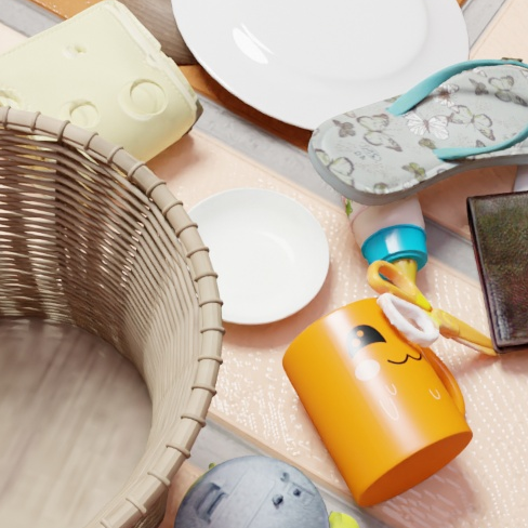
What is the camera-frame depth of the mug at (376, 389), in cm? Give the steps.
Edge pixels: (332, 311), (425, 480)
Real size across the view ≈ 11.7 cm
Apparent size = sqrt((425 - 332)^2 + (480 - 311)^2) = 193 px
Focal length ≈ 990 px
Depth = focal length * real size / apparent size = 990 * 11.7 / 193 = 60.0 cm
